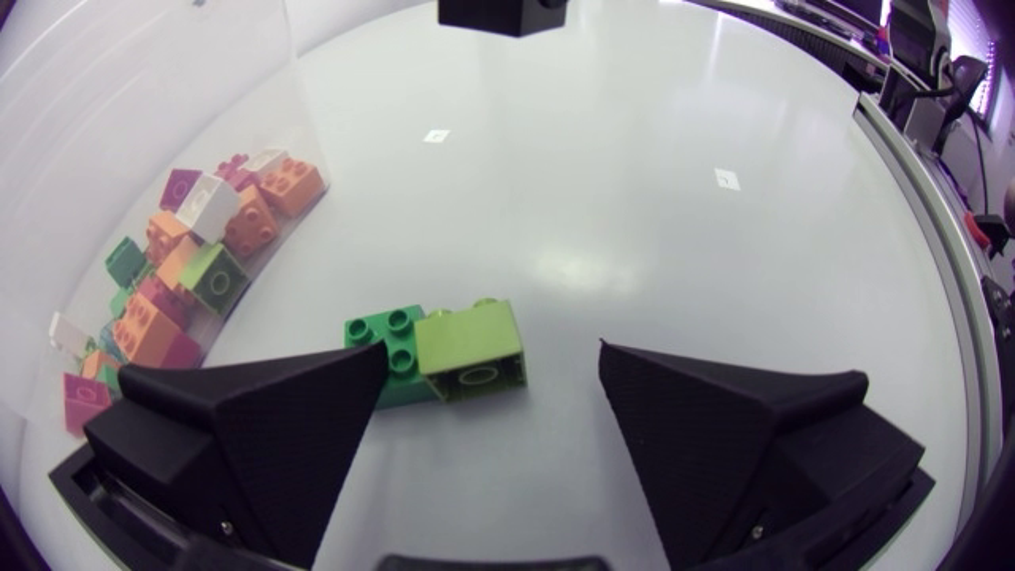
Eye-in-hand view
Input: What gripper opening do I need for the green brick located at x=467, y=340? [cm] Format: JSON
Output: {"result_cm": 3}
Input: How far is it from the lime brick located at x=213, y=278 over to the green brick located at x=467, y=340? [cm] Format: JSON
Output: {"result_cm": 14}
Input: Along the viewing direction, how far away is the green brick located at x=467, y=340? [cm] Format: JSON
Output: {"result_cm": 10}
Input: What's the range from the camera to the lime brick located at x=213, y=278? [cm] Format: JSON
Output: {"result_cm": 14}
